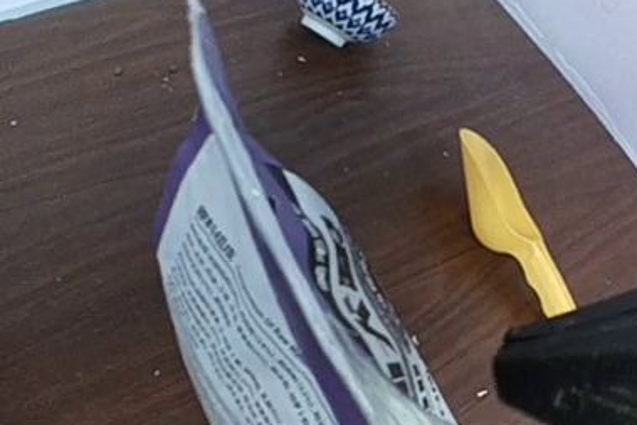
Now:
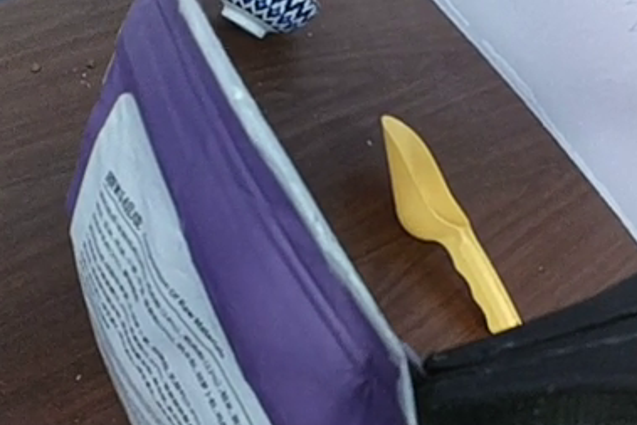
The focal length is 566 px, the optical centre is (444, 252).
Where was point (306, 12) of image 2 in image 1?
[386, 24]
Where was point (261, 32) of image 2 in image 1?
[341, 42]
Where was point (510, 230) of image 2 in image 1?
[580, 244]
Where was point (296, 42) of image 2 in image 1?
[375, 52]
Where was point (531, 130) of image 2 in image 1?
[603, 144]
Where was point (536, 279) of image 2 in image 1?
[604, 292]
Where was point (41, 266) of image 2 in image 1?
[122, 264]
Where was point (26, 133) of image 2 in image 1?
[108, 135]
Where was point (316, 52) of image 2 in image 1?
[394, 62]
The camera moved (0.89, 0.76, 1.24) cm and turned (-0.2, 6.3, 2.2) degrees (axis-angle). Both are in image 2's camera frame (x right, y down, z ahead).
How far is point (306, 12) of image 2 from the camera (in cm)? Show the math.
In image 1: (386, 24)
Lens distortion: too large to triangulate
Depth by eye ≈ 49.1 cm
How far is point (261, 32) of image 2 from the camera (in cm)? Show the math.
In image 1: (341, 42)
Lens distortion: too large to triangulate
Depth by eye ≈ 49.9 cm
